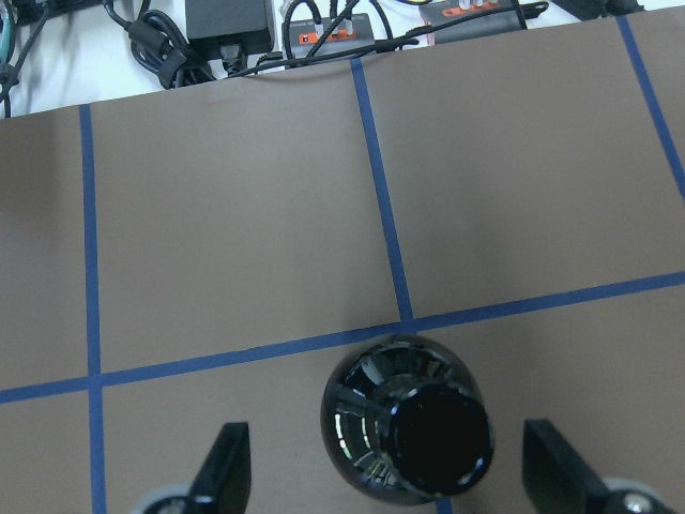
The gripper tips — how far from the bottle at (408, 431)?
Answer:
About 4.4 cm
